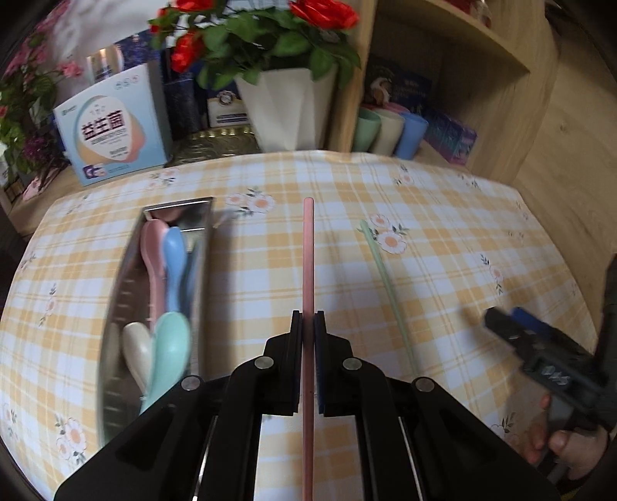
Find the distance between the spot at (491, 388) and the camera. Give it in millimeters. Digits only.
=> 165
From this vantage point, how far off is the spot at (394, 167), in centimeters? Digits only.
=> 39.2
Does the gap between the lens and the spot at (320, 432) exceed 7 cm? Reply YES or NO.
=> YES
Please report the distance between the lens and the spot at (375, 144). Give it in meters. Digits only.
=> 0.445
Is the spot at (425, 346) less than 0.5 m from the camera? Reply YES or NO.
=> YES
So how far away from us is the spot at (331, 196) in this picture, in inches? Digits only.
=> 13.0
